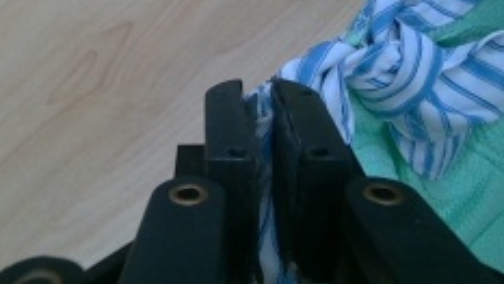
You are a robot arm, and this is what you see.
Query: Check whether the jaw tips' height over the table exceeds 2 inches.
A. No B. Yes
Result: B. Yes
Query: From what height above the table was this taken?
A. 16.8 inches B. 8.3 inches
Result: B. 8.3 inches
